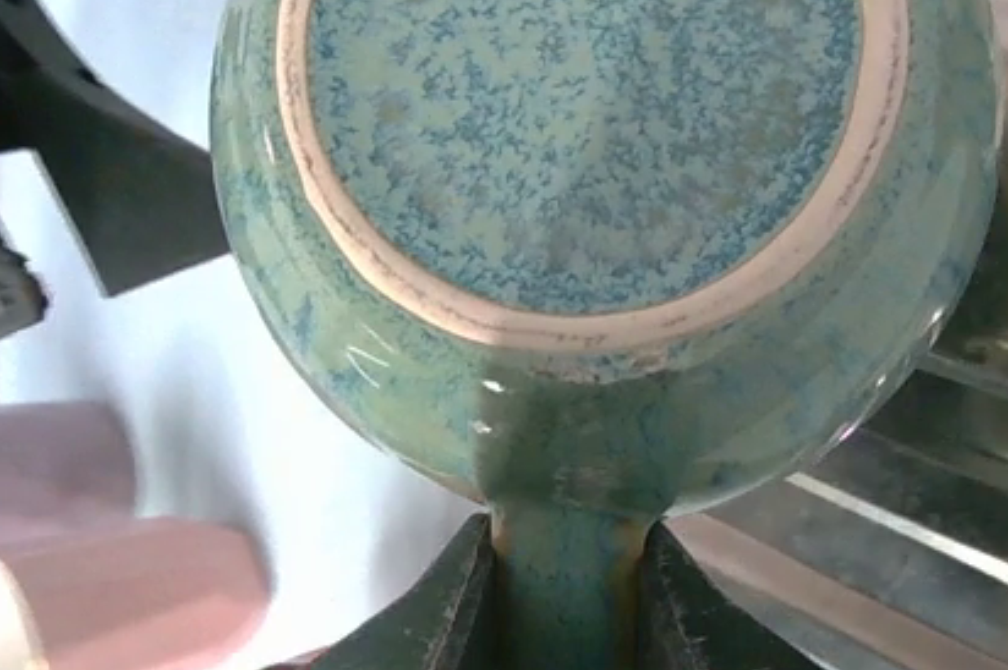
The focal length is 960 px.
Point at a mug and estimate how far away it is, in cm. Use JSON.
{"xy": [605, 125], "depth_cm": 10.5}
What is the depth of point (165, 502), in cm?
49.6
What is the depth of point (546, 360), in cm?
10.4
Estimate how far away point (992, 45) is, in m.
0.113
